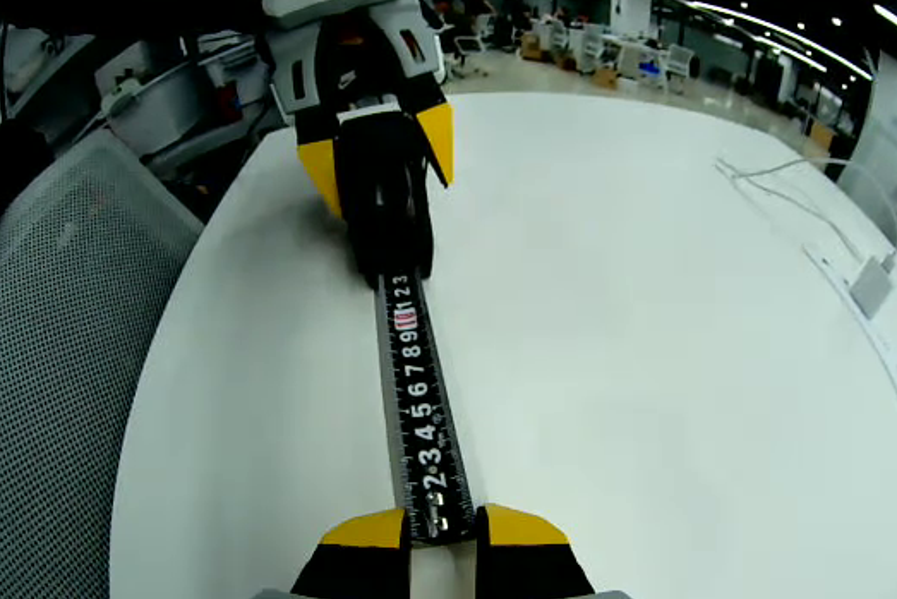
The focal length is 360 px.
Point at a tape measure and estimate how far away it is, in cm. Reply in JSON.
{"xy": [438, 505], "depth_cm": 11.4}
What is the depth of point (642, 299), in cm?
18.4
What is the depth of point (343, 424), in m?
0.152
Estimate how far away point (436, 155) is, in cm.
19.3
